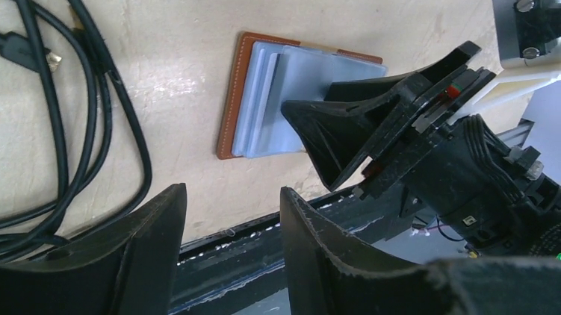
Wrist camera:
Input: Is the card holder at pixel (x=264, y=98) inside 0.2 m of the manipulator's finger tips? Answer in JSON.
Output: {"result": true}
